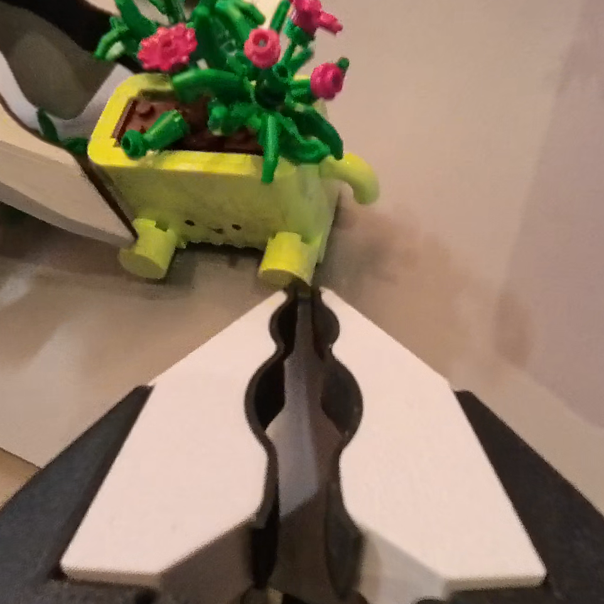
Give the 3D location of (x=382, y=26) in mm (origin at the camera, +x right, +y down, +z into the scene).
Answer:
(32, -107, 207)

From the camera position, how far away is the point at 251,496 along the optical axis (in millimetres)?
72

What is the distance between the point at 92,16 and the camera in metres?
0.17

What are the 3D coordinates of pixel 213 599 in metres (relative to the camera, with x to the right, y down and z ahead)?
(-0.012, 0.042, 0.067)

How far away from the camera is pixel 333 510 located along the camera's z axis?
0.08m

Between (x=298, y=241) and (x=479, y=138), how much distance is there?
0.252 feet

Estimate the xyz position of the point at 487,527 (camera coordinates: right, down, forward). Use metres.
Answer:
(0.026, 0.031, 0.067)

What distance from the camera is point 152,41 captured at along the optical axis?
123 millimetres

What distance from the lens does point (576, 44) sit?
185 millimetres

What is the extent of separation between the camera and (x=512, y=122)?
6.95 inches

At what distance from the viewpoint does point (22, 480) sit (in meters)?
0.20

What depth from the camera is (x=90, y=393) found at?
0.16m

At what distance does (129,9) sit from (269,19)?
0.10 m

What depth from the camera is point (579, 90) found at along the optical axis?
0.580 feet
